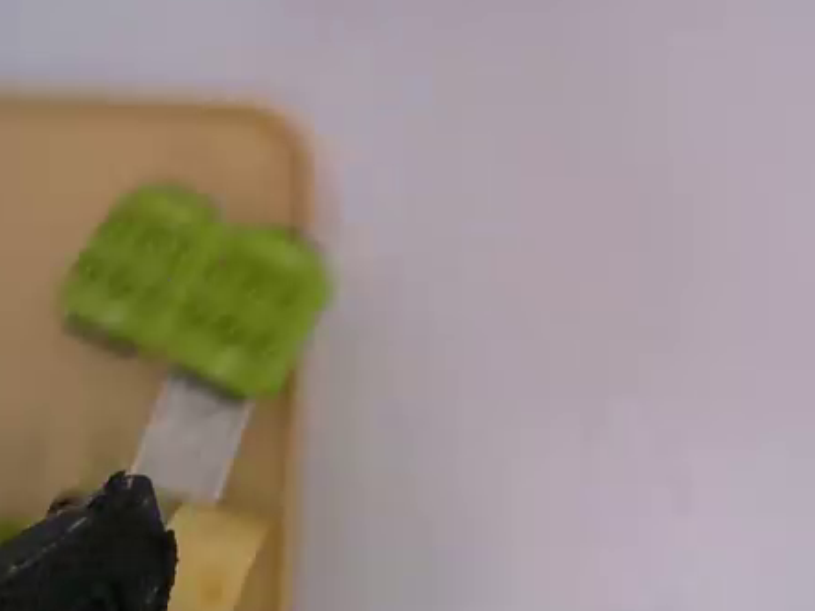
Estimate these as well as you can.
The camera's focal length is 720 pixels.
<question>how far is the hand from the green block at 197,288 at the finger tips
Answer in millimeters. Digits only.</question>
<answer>197</answer>
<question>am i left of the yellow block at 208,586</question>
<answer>no</answer>
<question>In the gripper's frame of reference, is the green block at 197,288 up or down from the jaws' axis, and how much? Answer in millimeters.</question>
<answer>down by 49</answer>
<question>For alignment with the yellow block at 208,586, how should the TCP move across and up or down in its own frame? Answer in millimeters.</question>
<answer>left by 100, down by 130</answer>
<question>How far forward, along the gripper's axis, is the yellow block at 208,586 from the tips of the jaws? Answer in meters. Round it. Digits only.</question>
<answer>0.10</answer>
